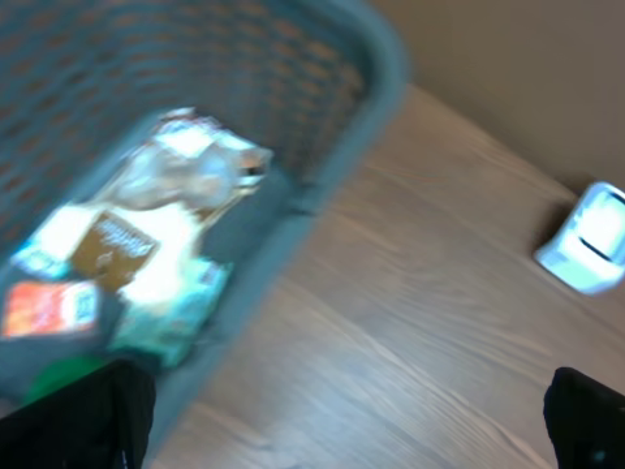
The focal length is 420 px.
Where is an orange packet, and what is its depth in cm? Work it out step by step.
Position in the image: (50, 308)
Endpoints: (50, 283), (50, 334)
Apparent size = 334 − 283 = 51 px
Actual size ≈ 5.0 cm
Depth = focal length × actual size ÷ apparent size = 420 × 5.0 ÷ 51 = 41.2 cm
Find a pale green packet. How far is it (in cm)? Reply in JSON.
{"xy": [163, 334], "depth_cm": 42.4}
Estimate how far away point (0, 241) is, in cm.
41.4
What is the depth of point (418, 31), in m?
0.622
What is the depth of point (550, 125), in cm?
61.3
